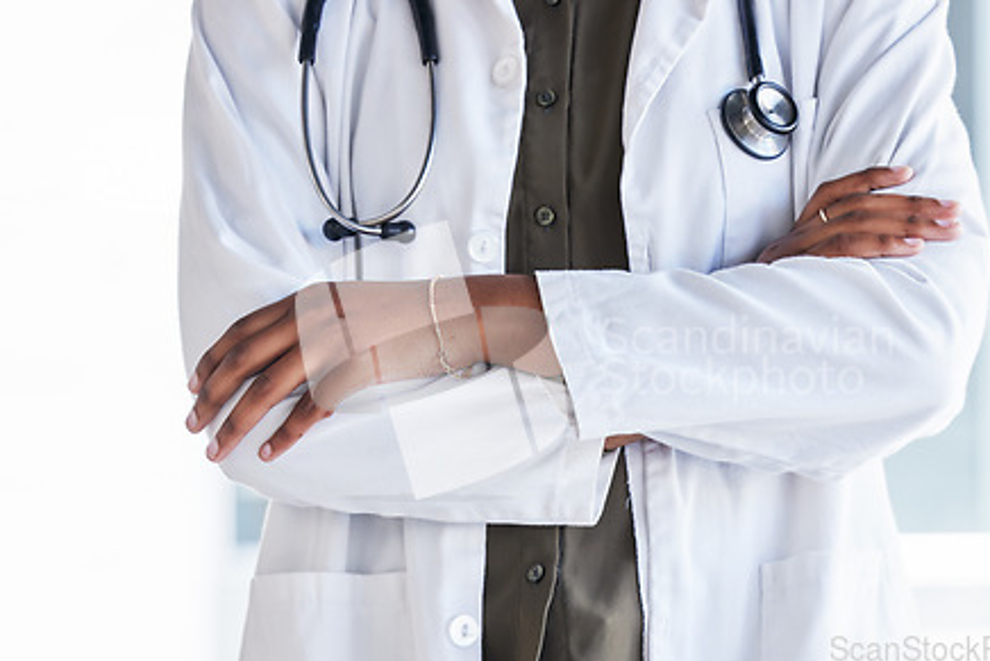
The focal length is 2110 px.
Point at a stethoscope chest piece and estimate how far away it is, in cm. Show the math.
Position in the image: (761, 119)
Edges: (736, 89), (784, 151)
Apparent size = √((784 - 736)² + (151 - 89)²) = 78 px
True size ≈ 4.4 cm
Depth = focal length · true size / apparent size = 2110 · 4.4 / 78 = 119.0 cm
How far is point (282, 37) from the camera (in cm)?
123.5
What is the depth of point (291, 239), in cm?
119.3
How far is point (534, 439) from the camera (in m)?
1.13
